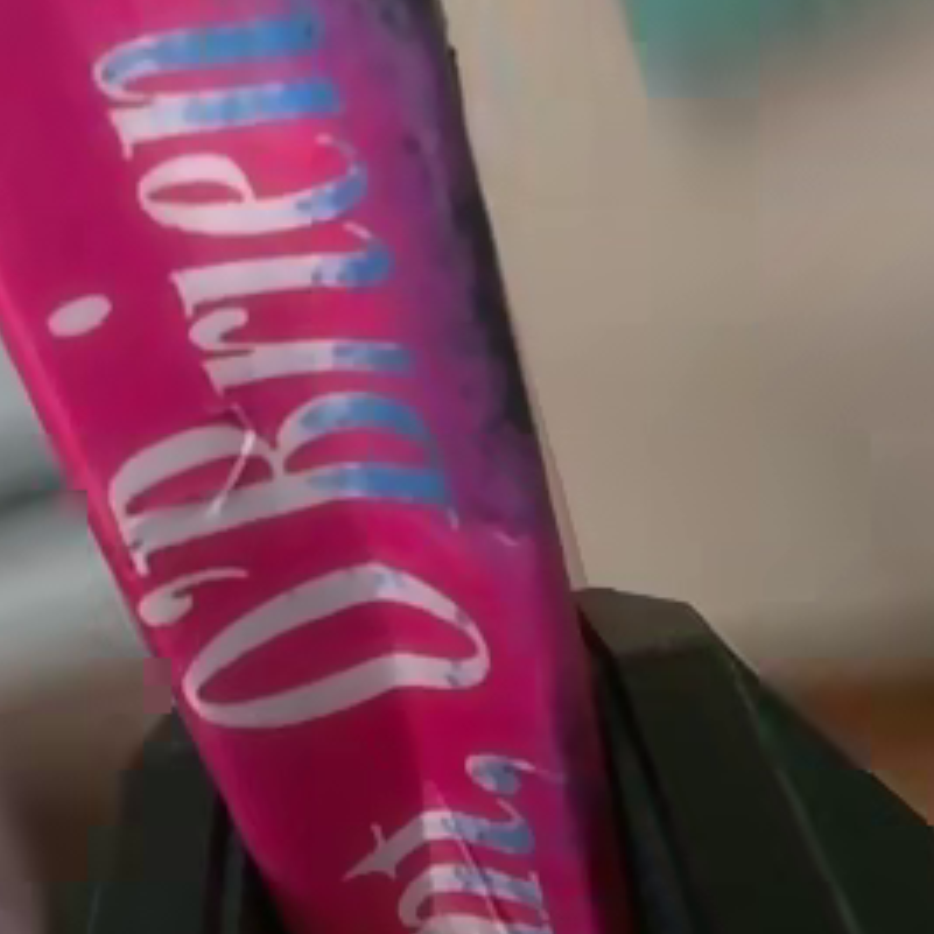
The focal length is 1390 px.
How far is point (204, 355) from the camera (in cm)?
6.0
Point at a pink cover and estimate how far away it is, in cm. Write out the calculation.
Location: (159, 50)
Edges: (87, 508), (507, 332)
Size in pixels = √((507 − 87)² + (508 − 332)²) = 455 px
Physical size ≈ 2.0 cm
Distance = focal length × physical size / size in pixels = 1390 × 2.0 / 455 = 6.1 cm
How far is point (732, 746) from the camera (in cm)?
7.0
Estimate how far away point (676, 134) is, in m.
0.422
